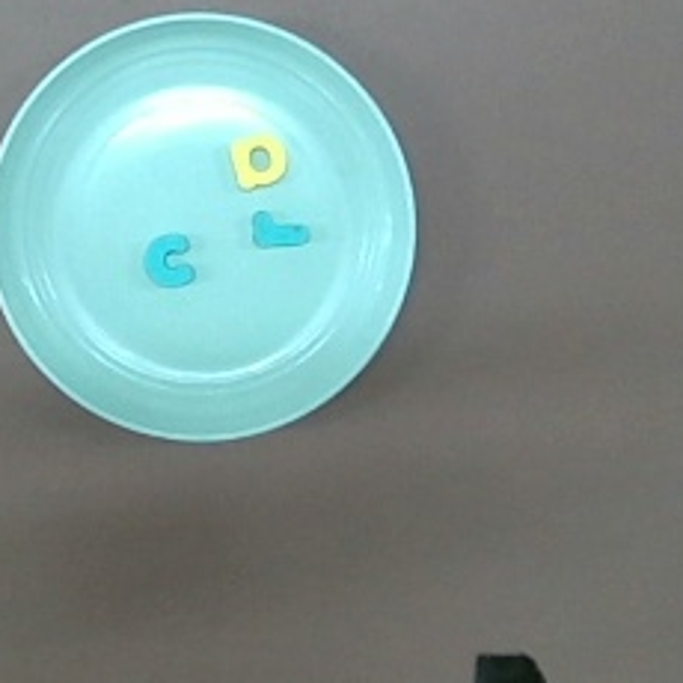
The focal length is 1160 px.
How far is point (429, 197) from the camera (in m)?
0.553
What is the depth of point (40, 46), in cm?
54.5
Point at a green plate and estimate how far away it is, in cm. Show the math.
Pixel: (197, 209)
Opposite edges: (200, 16), (200, 440)
Apparent span = 440 - 16 = 424 px
True span ≈ 19.8 cm
Distance from the camera = focal length × true span / apparent span = 1160 × 19.8 / 424 = 54.2 cm
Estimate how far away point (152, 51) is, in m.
0.532
